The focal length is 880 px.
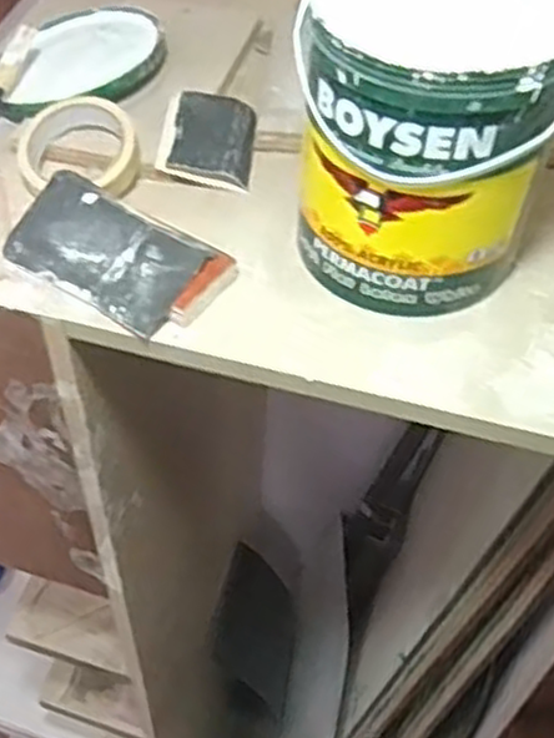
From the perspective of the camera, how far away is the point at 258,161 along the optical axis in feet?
2.47

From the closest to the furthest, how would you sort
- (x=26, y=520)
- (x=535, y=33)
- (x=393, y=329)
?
(x=535, y=33)
(x=393, y=329)
(x=26, y=520)

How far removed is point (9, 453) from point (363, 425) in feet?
3.95

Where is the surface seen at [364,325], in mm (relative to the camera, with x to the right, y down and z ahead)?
(60, -30, 642)

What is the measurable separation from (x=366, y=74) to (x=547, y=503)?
0.47m

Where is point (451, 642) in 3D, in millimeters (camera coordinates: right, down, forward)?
(205, 330, 1088)

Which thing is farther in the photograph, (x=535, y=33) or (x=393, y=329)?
(x=393, y=329)

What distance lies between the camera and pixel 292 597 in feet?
6.78

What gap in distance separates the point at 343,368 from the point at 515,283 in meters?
0.15

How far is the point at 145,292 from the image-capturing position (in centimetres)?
62.8

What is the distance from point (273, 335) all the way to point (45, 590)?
2.584ft

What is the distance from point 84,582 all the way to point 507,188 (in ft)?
2.12

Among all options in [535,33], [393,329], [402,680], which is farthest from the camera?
[402,680]

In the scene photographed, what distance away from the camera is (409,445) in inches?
64.01

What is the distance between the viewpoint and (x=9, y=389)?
0.72 meters

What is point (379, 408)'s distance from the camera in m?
0.62

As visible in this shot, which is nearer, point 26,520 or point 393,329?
point 393,329

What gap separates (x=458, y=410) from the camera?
604 millimetres

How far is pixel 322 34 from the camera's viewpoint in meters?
0.53

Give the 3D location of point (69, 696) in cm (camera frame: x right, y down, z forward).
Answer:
(-34.6, 54.3, 142.5)

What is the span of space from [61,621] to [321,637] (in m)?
0.80

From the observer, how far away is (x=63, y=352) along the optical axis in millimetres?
670
